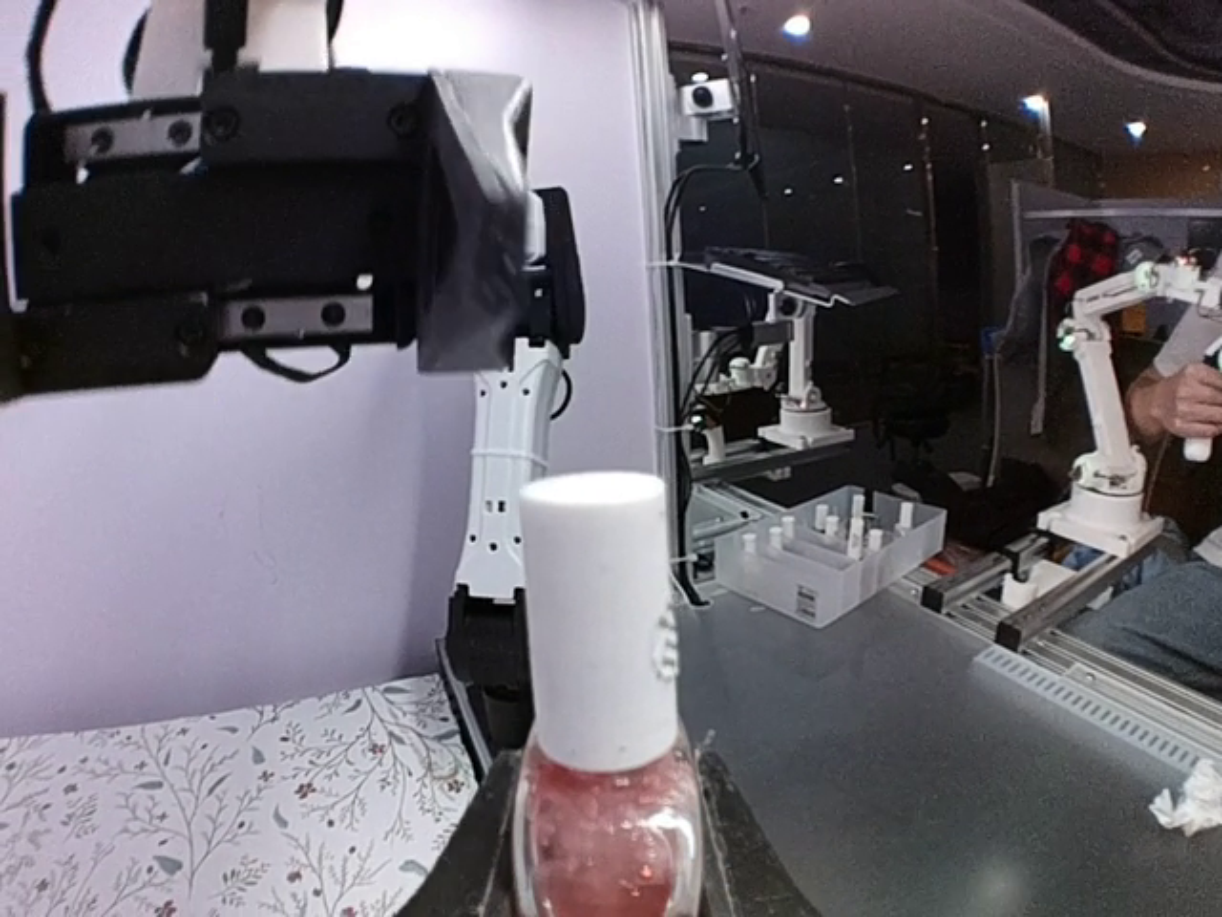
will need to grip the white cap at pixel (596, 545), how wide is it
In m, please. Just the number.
0.015
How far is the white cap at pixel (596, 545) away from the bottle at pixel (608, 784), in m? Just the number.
0.027
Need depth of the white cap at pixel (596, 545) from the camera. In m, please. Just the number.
0.062
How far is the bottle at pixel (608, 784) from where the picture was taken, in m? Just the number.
0.065
